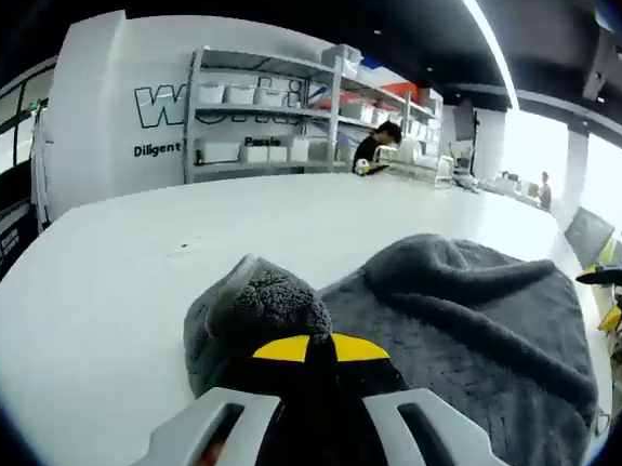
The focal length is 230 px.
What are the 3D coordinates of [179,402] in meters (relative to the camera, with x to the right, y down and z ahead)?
(-0.089, 0.112, 0.101)

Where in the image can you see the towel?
(454, 322)

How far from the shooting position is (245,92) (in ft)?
5.981

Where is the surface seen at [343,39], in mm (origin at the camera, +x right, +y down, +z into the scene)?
(433, -2765, 2386)

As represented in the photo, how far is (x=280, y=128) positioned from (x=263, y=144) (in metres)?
0.305

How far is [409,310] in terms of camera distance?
191 mm

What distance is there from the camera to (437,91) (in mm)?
3895

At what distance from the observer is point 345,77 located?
2227mm

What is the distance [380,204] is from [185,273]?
508mm

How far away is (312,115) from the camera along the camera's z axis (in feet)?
7.318

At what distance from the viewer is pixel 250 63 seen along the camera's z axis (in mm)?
1836

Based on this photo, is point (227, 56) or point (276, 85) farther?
point (276, 85)

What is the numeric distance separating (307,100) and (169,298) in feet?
9.831

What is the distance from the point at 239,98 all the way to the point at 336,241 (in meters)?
2.081

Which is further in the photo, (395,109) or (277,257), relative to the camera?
(395,109)

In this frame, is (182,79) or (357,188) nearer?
(357,188)

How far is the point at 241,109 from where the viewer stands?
1.829 meters

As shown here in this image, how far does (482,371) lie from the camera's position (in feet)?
0.385
